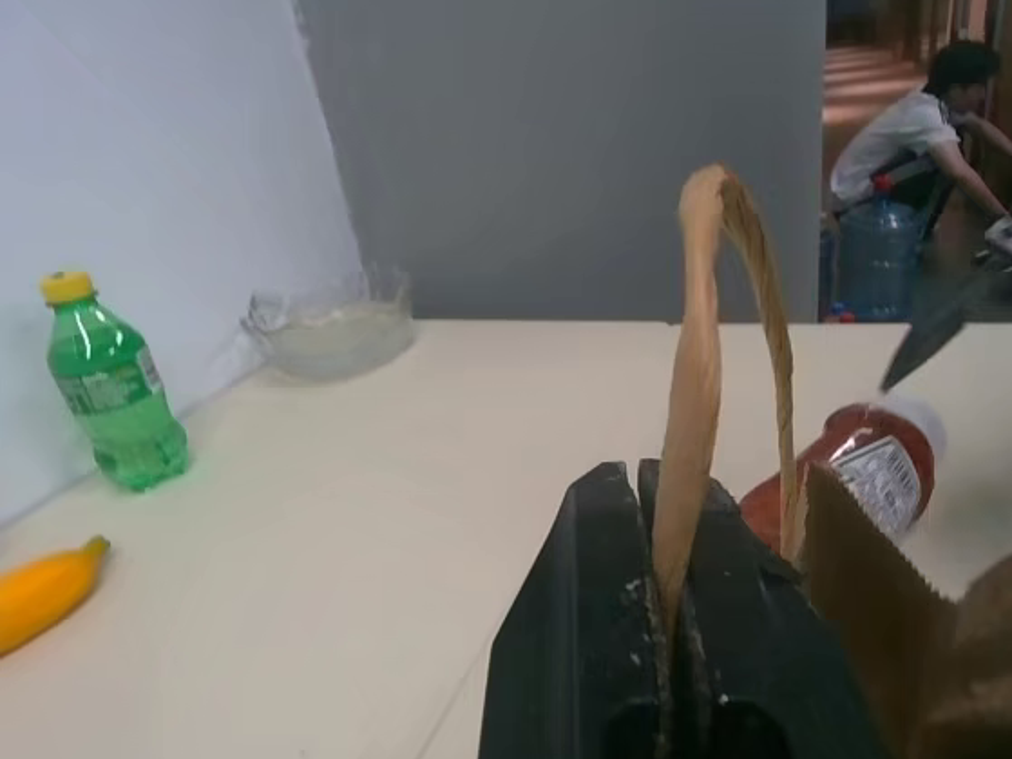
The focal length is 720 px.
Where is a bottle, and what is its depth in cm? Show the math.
Position in the image: (102, 366)
Endpoints: (56, 274), (159, 480)
Apparent span = √((159 - 56)² + (480 - 274)²) = 230 px
True span ≈ 16.1 cm
Distance from the camera = focal length × true span / apparent span = 720 × 16.1 / 230 = 50.4 cm
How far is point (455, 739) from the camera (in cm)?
30.1
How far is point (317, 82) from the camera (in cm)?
74.9
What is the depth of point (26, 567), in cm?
40.7
